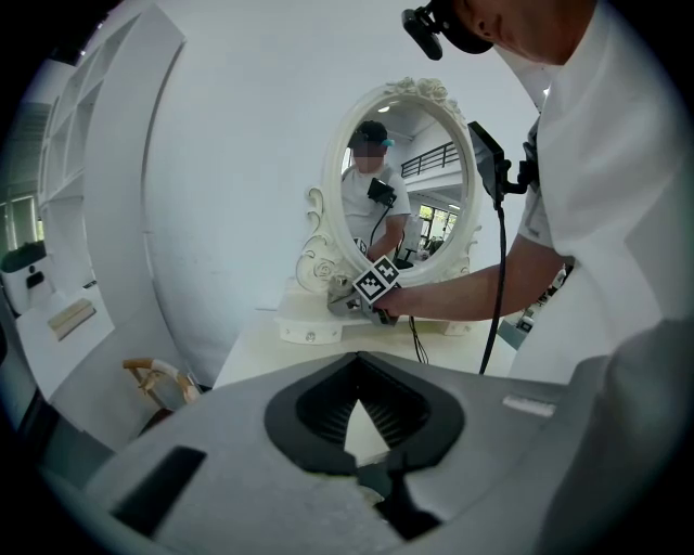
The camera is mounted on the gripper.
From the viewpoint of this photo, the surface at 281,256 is 21 in away.
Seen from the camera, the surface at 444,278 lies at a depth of 25 in.
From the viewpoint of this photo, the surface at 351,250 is 19 in away.
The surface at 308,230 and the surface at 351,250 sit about 6 in from each other.
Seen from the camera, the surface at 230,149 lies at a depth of 15 in.
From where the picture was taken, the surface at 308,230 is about 20 in away.
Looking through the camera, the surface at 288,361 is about 17 in away.
